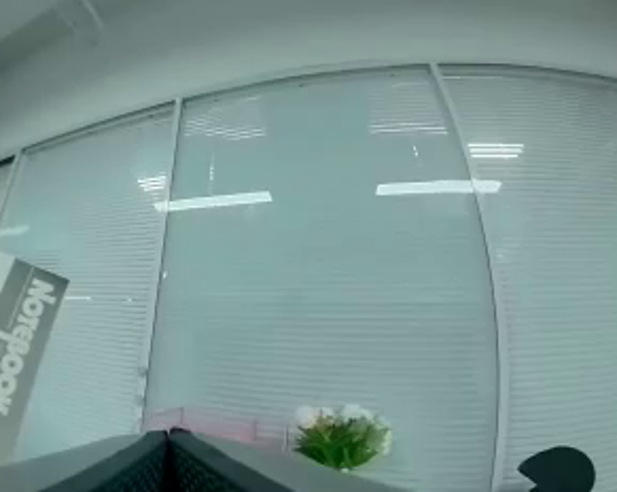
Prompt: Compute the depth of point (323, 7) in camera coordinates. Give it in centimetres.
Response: 154.7 centimeters.

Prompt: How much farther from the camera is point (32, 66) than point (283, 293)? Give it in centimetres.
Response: 65.6 centimeters.

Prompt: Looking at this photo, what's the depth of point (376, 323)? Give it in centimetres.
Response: 98.1 centimeters.

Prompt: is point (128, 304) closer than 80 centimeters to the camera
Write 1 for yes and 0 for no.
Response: 0

